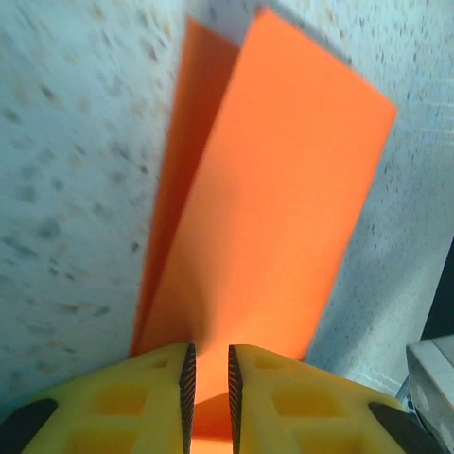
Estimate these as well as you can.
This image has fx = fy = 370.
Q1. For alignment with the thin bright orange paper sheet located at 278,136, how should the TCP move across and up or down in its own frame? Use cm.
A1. Right: 2 cm / up: 5 cm.

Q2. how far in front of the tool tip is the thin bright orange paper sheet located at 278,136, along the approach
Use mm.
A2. 34 mm.

